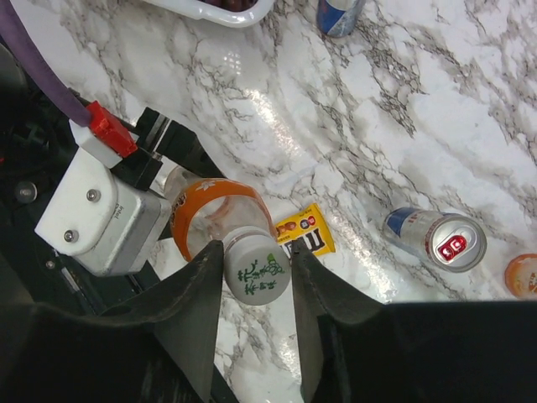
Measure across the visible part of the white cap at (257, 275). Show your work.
Real span ~ 3.5 cm
Edge pixels: (255, 227), (259, 305)
Span in pixels = sqrt((259 - 255)**2 + (305 - 227)**2) = 78 px
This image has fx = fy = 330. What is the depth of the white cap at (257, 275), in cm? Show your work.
Depth = focal length * real span / span in pixels = 330 * 3.5 / 78 = 14.8 cm
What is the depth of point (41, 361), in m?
0.036
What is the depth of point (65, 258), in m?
0.436
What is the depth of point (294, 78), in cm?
41.9
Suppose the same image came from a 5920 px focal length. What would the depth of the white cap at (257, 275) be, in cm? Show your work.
Depth = focal length * real span / span in pixels = 5920 * 3.5 / 78 = 265.6 cm
